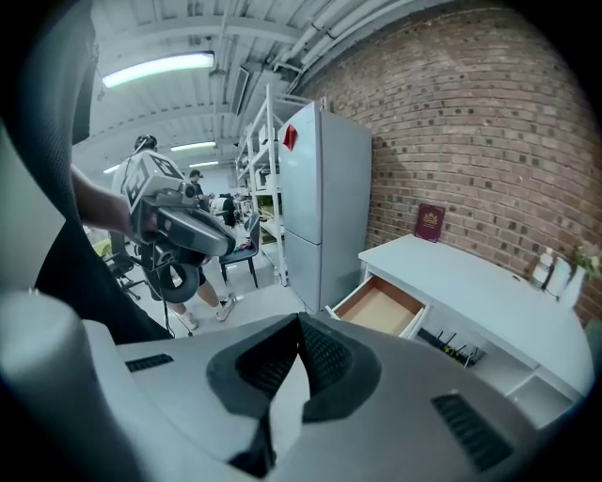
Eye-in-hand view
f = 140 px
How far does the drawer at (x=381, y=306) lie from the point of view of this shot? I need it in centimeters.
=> about 62.6 cm
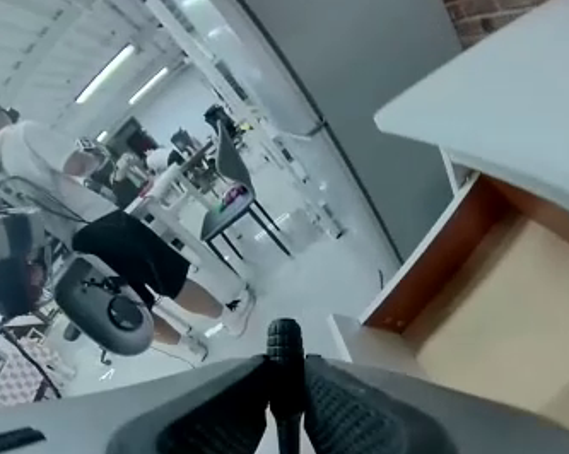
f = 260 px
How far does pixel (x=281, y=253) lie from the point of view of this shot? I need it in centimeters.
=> about 161.1 cm
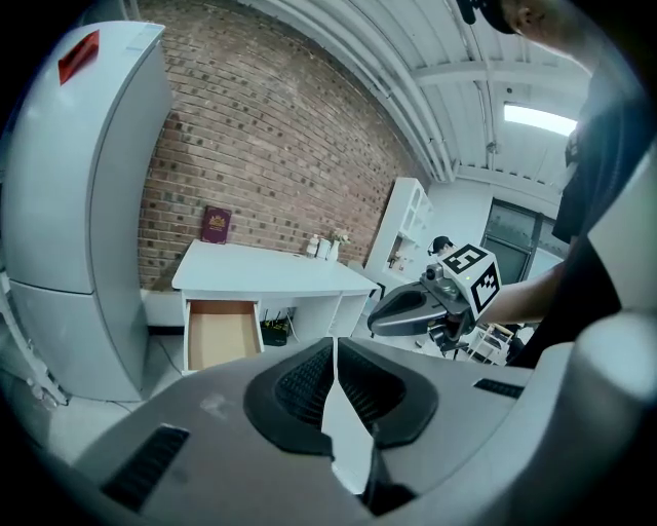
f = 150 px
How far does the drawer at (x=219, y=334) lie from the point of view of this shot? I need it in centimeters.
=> about 55.8 cm
